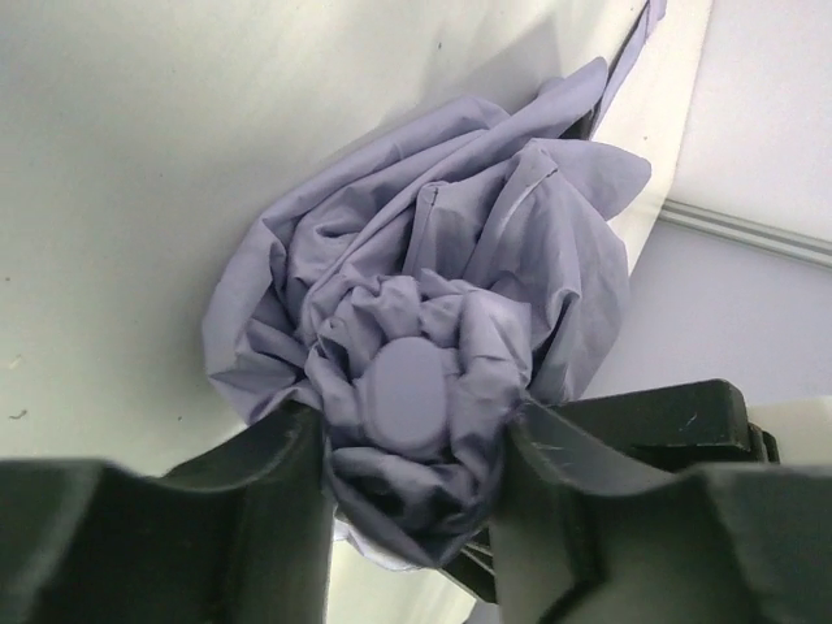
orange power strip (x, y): no orange power strip in view
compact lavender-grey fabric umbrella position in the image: (429,299)
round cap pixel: (406,390)
